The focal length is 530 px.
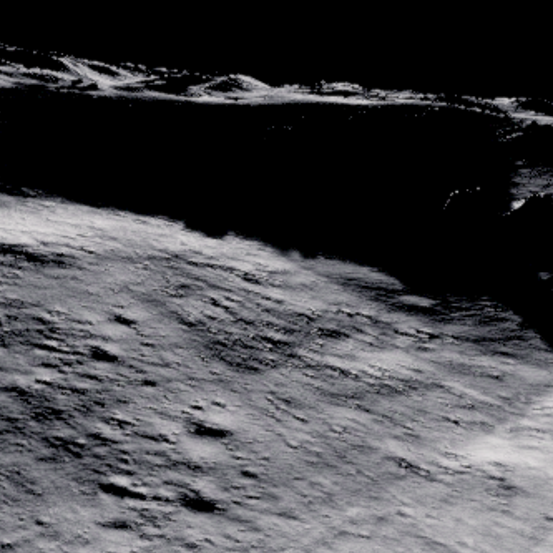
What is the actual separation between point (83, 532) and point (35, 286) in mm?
14725

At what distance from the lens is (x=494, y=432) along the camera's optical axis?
61.0ft

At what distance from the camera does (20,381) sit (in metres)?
16.9

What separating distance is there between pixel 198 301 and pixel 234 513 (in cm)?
1320

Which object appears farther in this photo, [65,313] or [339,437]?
[65,313]

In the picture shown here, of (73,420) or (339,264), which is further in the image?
(339,264)

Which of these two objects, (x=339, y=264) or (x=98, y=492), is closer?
(x=98, y=492)

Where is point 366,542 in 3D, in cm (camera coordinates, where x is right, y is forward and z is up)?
(223, 1275, -666)

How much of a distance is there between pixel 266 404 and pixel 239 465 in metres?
3.42

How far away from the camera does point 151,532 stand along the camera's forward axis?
11.9 metres

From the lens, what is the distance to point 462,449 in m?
17.4

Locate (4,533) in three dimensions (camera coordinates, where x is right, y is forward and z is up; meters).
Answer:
(-6.26, 11.20, -5.93)

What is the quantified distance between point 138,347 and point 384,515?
10945mm

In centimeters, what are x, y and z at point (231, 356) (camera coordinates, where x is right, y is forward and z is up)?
(-180, 2064, -323)

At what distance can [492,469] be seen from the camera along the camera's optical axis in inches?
642

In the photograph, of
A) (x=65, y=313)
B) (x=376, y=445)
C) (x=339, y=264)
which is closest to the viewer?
(x=376, y=445)

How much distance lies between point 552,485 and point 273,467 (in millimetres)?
8276

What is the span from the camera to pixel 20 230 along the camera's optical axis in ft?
105

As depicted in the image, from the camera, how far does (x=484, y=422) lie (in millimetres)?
19204

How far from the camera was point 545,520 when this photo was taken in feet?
46.8

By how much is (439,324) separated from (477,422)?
27.5 feet

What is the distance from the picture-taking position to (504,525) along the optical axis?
13924 millimetres

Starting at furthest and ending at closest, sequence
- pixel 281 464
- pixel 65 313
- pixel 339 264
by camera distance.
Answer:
pixel 339 264 > pixel 65 313 > pixel 281 464
